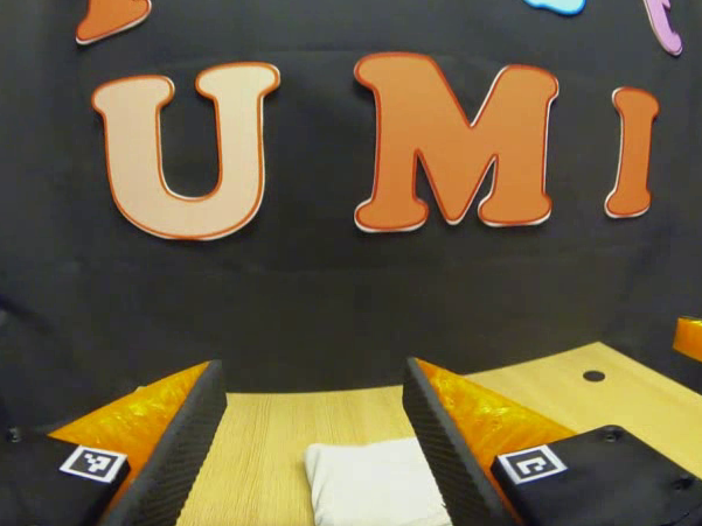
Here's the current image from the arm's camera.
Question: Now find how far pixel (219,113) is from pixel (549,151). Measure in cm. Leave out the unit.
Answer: 48.5

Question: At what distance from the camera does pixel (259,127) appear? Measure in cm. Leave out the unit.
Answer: 46.6

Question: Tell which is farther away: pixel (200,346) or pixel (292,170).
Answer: pixel (200,346)

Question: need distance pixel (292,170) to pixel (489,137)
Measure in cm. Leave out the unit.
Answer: 28.4

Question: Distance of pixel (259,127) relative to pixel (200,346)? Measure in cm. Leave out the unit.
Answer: 42.7

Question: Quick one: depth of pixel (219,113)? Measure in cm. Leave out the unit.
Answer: 45.2

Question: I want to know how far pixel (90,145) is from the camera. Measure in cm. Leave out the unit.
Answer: 45.8

